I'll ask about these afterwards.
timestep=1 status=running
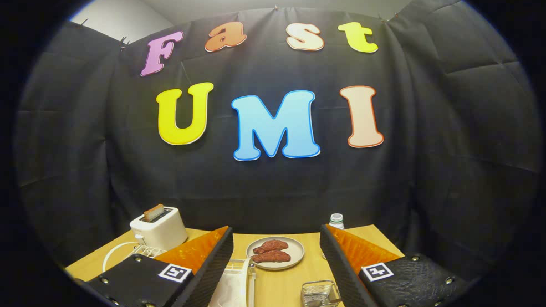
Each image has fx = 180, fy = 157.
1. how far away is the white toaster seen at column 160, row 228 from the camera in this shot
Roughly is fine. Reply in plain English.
The white toaster seen at column 160, row 228 appears at a camera distance of 18in.
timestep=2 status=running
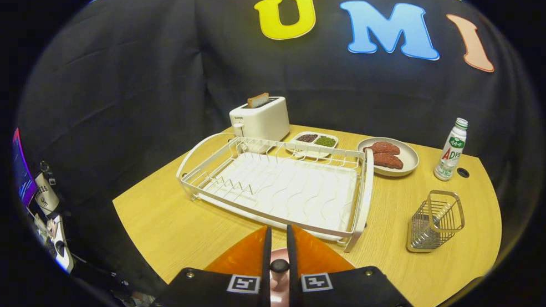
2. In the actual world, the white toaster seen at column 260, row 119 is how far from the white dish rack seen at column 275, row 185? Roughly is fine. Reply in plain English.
The distance separating the white toaster seen at column 260, row 119 and the white dish rack seen at column 275, row 185 is roughly 9in.
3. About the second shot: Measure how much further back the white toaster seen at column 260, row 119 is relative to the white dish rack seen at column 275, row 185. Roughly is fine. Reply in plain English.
Subtracting the depth of the white dish rack seen at column 275, row 185 from that of the white toaster seen at column 260, row 119 gives 4in.
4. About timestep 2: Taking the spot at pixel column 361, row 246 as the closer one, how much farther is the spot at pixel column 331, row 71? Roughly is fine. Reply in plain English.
Measured from the camera, the spot at pixel column 331, row 71 sits behind the spot at pixel column 361, row 246 by 14in.
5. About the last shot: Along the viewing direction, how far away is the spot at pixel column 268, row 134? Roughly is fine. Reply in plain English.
The depth of the spot at pixel column 268, row 134 is 23in.
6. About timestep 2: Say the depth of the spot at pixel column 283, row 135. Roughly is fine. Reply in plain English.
As far as I can tell, the spot at pixel column 283, row 135 is 27in from the camera.
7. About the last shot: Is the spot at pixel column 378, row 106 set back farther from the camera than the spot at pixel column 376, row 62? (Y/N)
Y.
